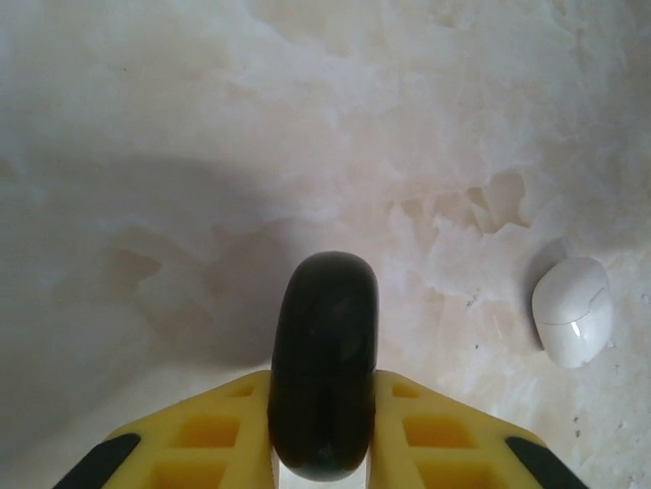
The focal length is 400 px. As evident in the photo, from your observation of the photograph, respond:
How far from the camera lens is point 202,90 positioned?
0.109 meters

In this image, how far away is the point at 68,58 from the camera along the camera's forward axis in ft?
0.304

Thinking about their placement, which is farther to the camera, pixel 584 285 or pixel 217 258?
pixel 584 285

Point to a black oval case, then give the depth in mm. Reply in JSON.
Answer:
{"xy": [323, 357], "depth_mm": 72}

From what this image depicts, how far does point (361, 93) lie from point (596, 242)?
0.559ft

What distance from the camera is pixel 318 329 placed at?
73 millimetres

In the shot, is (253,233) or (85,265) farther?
(253,233)

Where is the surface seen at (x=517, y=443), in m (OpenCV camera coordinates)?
(0.031, 0.030, 0.062)

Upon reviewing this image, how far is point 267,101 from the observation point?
0.388 feet

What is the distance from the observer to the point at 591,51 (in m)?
0.214

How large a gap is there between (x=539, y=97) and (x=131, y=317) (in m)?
0.198

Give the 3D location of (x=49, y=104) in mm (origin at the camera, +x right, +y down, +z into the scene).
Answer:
(-62, -33, 91)

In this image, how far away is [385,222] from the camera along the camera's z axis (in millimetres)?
142

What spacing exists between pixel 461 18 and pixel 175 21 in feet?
0.380

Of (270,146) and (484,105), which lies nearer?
(270,146)

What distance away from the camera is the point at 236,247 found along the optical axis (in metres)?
0.114

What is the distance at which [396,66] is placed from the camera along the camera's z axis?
0.143m

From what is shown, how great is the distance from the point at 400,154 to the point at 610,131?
0.533 feet
